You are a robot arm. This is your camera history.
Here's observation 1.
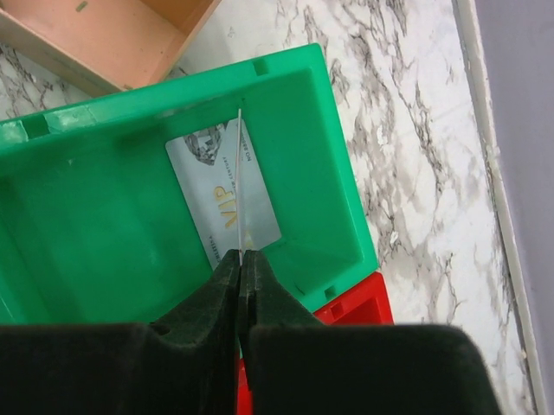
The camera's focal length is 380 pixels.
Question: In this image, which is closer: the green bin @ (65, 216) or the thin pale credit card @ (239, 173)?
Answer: the green bin

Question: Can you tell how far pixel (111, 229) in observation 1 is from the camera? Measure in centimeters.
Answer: 20.3 cm

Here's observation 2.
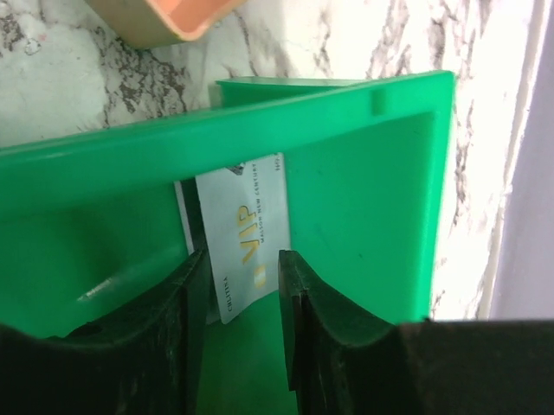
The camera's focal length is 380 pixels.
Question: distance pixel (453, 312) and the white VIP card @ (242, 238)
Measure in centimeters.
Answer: 27.7 cm

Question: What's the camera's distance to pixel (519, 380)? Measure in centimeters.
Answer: 3.1 cm

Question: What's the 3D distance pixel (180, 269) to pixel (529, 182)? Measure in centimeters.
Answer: 37.9 cm

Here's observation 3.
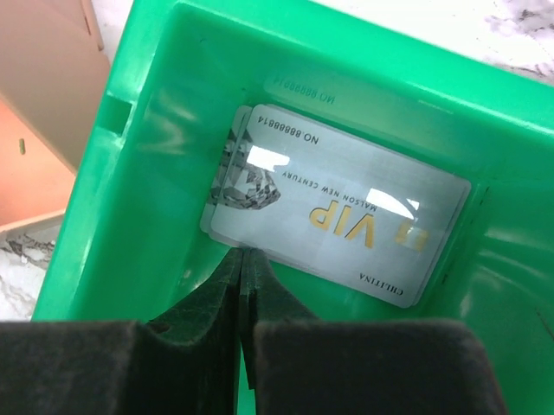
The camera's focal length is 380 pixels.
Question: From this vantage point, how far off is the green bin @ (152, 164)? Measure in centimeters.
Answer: 9.0 cm

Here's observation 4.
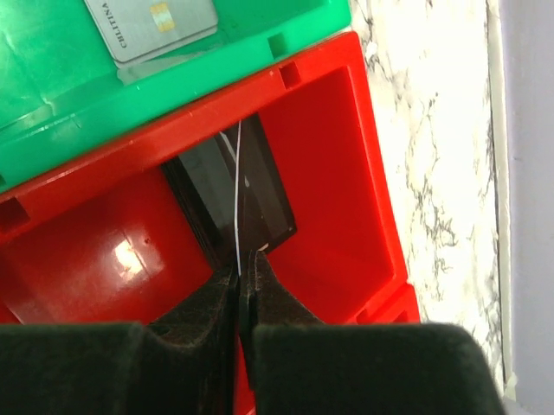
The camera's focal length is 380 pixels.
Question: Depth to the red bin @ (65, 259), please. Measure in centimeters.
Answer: 16.3 cm

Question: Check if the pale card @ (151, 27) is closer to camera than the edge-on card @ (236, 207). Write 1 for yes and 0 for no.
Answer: 1

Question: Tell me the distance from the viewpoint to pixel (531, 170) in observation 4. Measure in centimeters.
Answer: 39.8 cm

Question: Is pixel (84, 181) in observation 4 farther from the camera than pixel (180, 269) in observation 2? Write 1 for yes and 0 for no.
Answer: 0

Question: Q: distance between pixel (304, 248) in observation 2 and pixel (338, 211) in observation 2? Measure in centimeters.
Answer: 3.3 cm

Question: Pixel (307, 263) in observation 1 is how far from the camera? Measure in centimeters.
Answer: 21.7 cm

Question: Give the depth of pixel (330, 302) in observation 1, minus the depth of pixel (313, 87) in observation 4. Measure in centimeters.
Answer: 3.8 cm

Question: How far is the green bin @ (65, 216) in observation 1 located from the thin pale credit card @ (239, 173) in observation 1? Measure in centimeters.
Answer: 10.1 cm

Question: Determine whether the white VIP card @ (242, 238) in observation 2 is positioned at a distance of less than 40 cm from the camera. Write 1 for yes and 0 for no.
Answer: 1

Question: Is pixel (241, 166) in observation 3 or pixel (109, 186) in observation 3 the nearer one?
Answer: pixel (109, 186) in observation 3

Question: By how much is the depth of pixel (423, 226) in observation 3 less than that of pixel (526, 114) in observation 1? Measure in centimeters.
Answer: 23.3 cm

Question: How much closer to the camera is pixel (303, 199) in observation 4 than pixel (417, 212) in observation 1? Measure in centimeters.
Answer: 13.4 cm

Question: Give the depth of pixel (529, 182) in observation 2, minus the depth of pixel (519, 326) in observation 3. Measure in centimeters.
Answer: 27.4 cm

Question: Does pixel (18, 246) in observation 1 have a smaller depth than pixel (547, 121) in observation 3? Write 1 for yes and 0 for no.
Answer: 0

